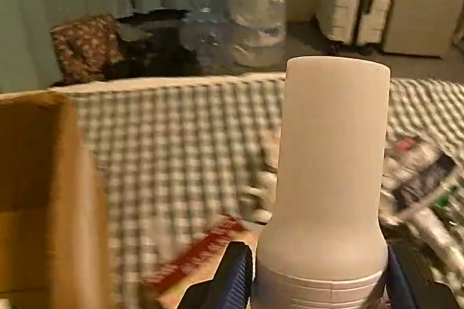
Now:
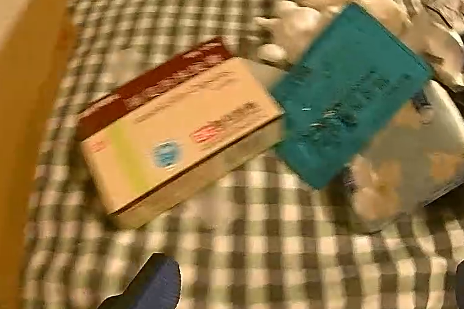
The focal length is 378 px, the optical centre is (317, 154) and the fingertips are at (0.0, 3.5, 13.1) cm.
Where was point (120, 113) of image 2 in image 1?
[180, 277]
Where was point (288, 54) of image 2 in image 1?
[276, 218]
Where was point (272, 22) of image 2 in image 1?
[260, 192]
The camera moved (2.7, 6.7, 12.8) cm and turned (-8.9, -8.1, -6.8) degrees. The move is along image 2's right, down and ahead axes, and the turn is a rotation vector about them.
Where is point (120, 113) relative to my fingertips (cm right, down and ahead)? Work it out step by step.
In image 1: (180, 277)
Lens distortion: large, but it mostly cancels out here
Corrected for the turn = (180, 277) rotated by (8.9, 8.1, 6.8) degrees = (232, 199)
Disparity in x = 232 − 120 = 112 px
Pixels from centre = 232 − 317 = -85 px
Depth = (focal length × move right − pixels from centre × move ahead) / disparity = (378 × 2.7 − (-85) × 12.8) / 112 = (1020.6 − (-1088)) / 112 = 2108.6 / 112 = 18.8 cm
Right of the camera ≈ -10.9 cm
Down from the camera ≈ -2.3 cm
Offset = (right, down, depth) − fingertips = (-10.9, -2.3, 18.8) − (0.0, 3.5, 13.1) = (-10.9, -5.8, 5.7) cm
If I closed now, would that point be between the fingertips? no
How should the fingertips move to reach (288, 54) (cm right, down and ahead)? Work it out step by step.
In image 1: (276, 218)
Lens distortion: small
Corrected for the turn = (276, 218) rotated by (8.9, 8.1, 6.8) degrees = (326, 156)
Disparity in y = 156 − 54 = 102 px
Pixels from centre = 156 − 154 = 2 px
Depth = (focal length × move down − pixels from centre × move ahead) / disparity = (378 × 6.7 − 2 × 12.8) / 102 = (2532.6 − 25.6) / 102 = 2507 / 102 = 24.6 cm
Right of the camera ≈ -2.0 cm
Down from the camera ≈ -6.7 cm
Offset = (right, down, depth) − fingertips = (-2.0, -6.7, 24.6) − (0.0, 3.5, 13.1) = (-2.0, -10.2, 11.5) cm
If I closed now, would that point be between the fingertips? no
